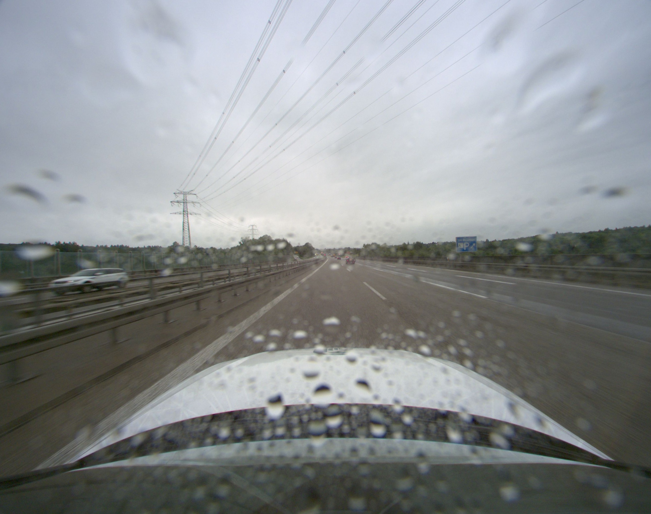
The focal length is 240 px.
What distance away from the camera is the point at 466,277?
1717cm

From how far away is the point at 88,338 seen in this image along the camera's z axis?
3495 mm

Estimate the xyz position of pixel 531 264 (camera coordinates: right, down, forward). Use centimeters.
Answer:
(1559, 65, 1883)

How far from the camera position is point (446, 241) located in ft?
94.4

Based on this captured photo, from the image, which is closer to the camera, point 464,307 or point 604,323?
point 604,323

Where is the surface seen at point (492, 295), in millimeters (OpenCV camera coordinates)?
(6142, 1494, 9222)

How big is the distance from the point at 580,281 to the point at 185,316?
18.7 m

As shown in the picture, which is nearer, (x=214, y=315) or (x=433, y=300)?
(x=214, y=315)

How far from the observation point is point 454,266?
100 ft

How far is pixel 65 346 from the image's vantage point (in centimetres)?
315

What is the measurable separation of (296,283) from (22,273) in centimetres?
2350

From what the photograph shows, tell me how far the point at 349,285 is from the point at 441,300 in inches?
231

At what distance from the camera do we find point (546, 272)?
17.5 metres

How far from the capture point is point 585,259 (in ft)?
48.5

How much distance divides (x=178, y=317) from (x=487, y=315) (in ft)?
26.0

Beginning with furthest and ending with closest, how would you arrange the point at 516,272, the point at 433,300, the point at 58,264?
the point at 58,264 → the point at 516,272 → the point at 433,300

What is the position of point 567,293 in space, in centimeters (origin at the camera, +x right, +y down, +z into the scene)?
(912, 145, 937)

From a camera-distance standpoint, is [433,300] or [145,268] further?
[145,268]

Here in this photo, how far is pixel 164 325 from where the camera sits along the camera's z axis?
546 centimetres

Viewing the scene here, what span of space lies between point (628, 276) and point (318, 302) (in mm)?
16423

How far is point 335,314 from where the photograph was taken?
6732 millimetres

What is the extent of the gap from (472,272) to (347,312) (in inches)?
749

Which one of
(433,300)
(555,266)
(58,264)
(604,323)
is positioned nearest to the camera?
(604,323)
